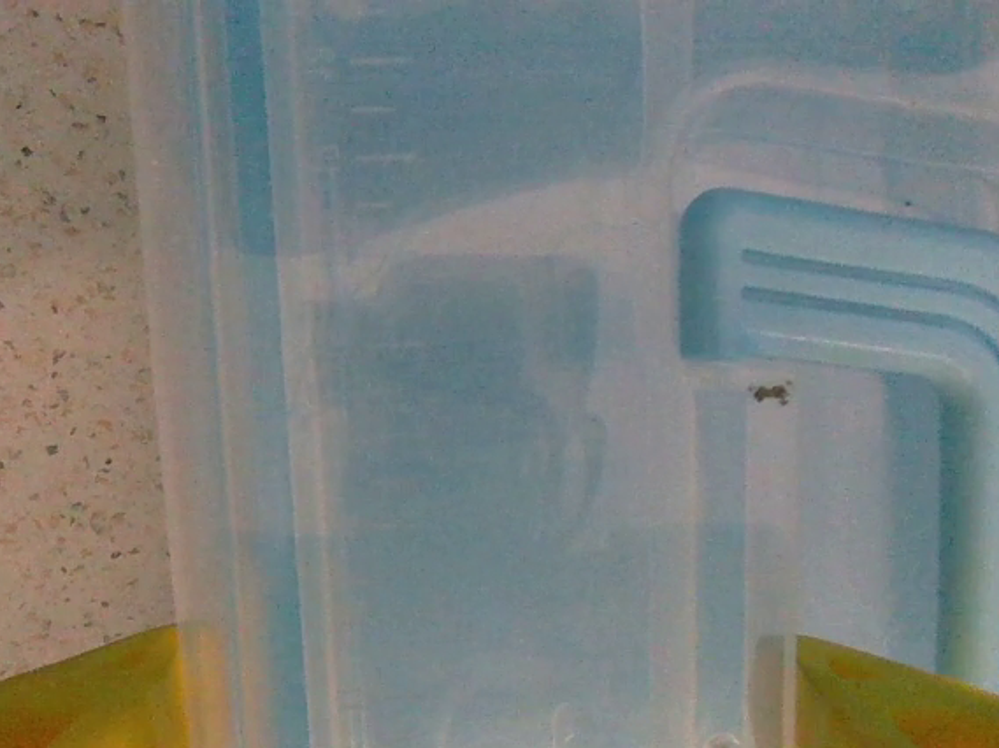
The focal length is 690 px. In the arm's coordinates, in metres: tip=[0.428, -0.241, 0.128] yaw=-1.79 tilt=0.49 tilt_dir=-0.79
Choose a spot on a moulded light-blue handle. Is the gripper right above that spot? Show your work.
Moulded light-blue handle: at (787, 280)
Where the gripper would land: (382, 512)
Gap right in the picture: about 0.124 m
Gap up in the picture: about 0.071 m
Picture right, in the arm's axes = (cos(yaw), sin(yaw)) = (cos(-1.79), sin(-1.79)) = (-0.217, -0.976)
Picture up, in the arm's axes = (-sin(yaw), cos(yaw)) = (0.976, -0.217)
Move = gap right * picture right + gap up * picture up = 0.124 * (-0.217, -0.976) + 0.071 * (0.976, -0.217) = (0.042, -0.136) m
Goal = tip + move = (0.428, -0.241) + (0.042, -0.136) = (0.470, -0.377) m
Distance to move = sqrt(0.042^2 + (-0.136)^2) = 0.142 m
Lined up (within 0.02 m)? 0.142 >= 0.02, so no
